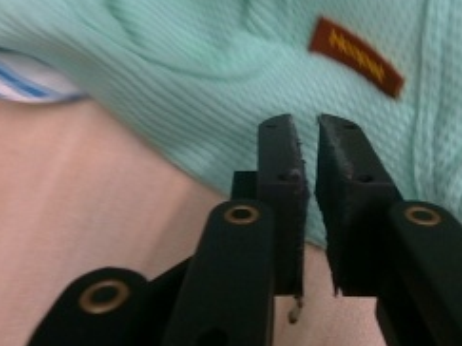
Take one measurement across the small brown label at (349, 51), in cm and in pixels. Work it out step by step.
Actual size: about 2.8 cm
Edge pixels: (314, 32), (402, 82)
Apparent size = sqrt((402 - 314)^2 + (82 - 32)^2) = 101 px
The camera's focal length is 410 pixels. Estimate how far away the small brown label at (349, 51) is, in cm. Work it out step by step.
Depth = focal length * actual size / apparent size = 410 * 2.8 / 101 = 11.4 cm
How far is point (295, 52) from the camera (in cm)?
11.7
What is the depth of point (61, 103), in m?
0.127
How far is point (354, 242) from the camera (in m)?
0.075
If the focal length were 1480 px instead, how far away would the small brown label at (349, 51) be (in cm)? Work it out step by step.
Depth = focal length * actual size / apparent size = 1480 * 2.8 / 101 = 41.0 cm
